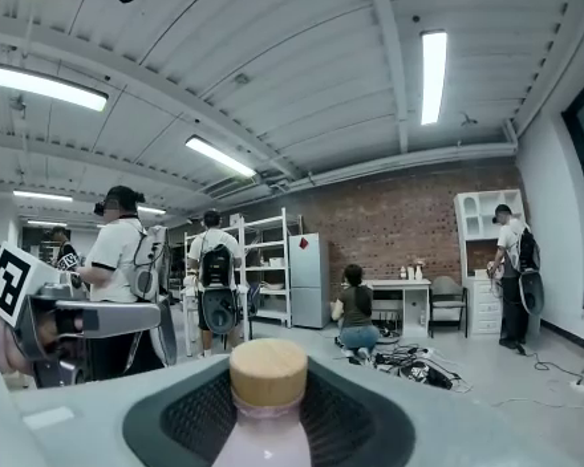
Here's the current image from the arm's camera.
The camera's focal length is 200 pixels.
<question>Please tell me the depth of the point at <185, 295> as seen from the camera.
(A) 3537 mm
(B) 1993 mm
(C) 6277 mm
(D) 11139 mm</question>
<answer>(B)</answer>
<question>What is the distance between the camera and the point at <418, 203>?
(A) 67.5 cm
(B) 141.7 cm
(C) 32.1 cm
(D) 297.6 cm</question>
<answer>(D)</answer>
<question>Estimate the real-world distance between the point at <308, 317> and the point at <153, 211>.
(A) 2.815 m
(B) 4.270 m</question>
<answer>(B)</answer>
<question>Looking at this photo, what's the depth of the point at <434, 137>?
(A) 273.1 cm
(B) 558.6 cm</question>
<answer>(A)</answer>
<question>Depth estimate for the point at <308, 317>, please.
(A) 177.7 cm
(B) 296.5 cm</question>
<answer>(B)</answer>
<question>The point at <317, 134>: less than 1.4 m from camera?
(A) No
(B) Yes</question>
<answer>(A)</answer>
